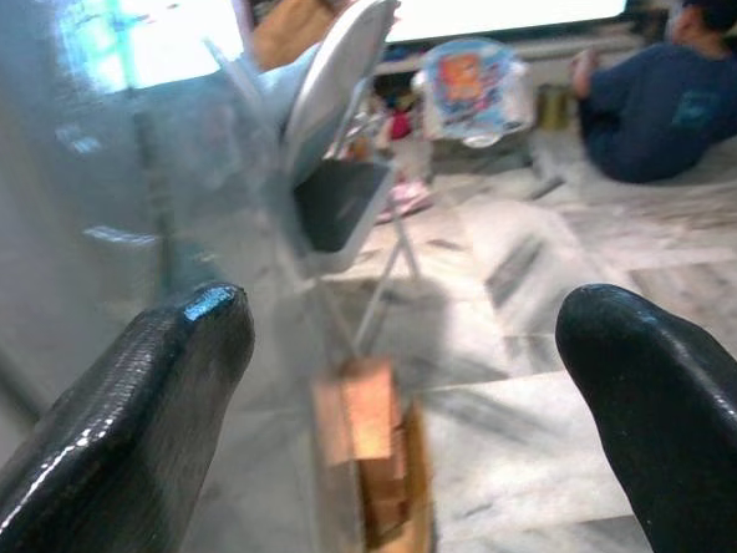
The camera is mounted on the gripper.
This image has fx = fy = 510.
(1) Let me know the depth of the spot at pixel column 391, row 534. Measure in centimeters.
Solution: About 82.5cm.
(2) Report the depth value at the spot at pixel column 173, row 385. Measure in centimeters.
Solution: Maybe 6.7cm.
(3) Need the closer of the spot at pixel column 405, row 515 and the spot at pixel column 692, row 456 to the camera.
Solution: That's the spot at pixel column 692, row 456.
(4) Does the camera see the spot at pixel column 354, row 435 at a greater distance than the spot at pixel column 665, row 356? Reply YES or NO.
Solution: YES
